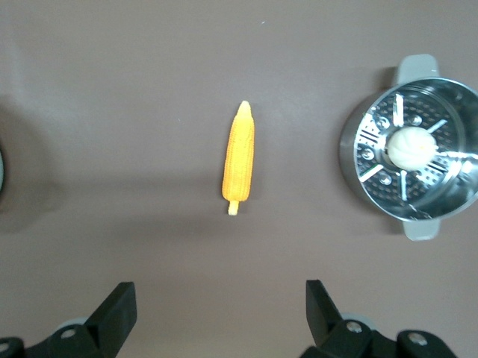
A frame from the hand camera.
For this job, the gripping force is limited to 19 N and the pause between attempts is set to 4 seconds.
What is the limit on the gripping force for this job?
The gripping force is limited to 19 N.

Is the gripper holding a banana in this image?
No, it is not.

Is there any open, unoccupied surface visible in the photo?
Yes, much of the surface is clear.

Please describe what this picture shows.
The picture shows a yellow toy corn cob lying on a plain greyish-brown surface, with a round metal container with pale handles to its right and dark gripper parts along the bottom edge.

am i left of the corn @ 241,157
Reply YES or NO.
YES.

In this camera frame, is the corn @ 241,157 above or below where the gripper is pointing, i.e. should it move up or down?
up

